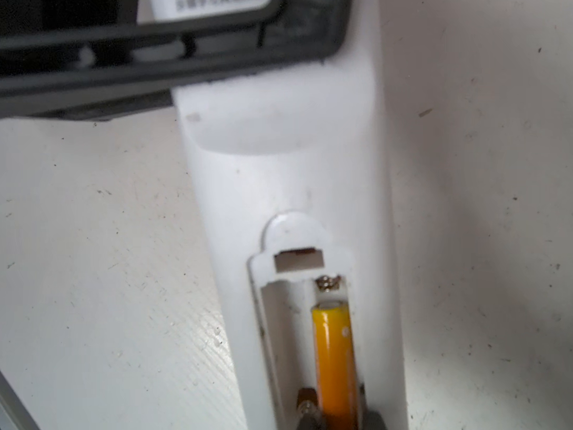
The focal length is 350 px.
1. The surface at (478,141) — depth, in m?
Approximately 0.188 m.
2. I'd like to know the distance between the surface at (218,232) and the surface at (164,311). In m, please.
My estimate is 0.155 m.
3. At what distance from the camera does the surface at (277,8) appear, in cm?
That's 7.4 cm.
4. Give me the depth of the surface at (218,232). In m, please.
It's 0.088 m away.
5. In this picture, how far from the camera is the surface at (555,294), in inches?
Maybe 6.5 in.
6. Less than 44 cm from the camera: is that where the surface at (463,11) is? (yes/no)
Yes
